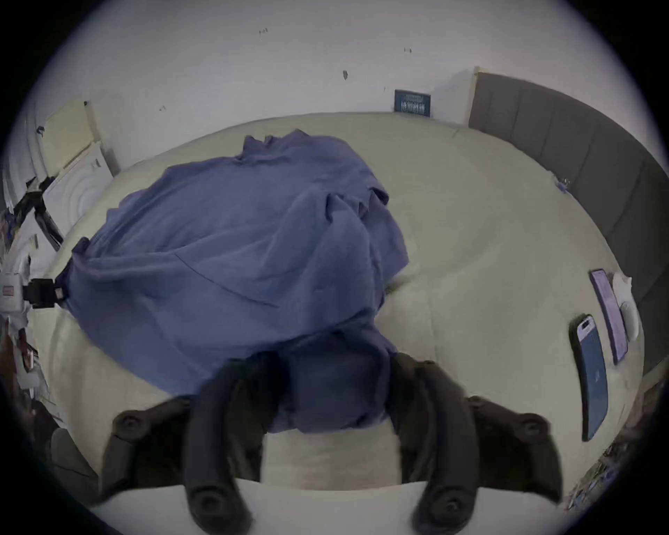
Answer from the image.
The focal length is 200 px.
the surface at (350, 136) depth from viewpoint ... 0.385m
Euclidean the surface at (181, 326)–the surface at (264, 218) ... 0.127m
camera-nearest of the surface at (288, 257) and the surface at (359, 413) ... The surface at (359, 413)
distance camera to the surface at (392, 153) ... 0.306m
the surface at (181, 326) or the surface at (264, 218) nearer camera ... The surface at (181, 326)
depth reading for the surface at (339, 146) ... 0.235m
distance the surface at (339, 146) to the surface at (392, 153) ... 0.126m
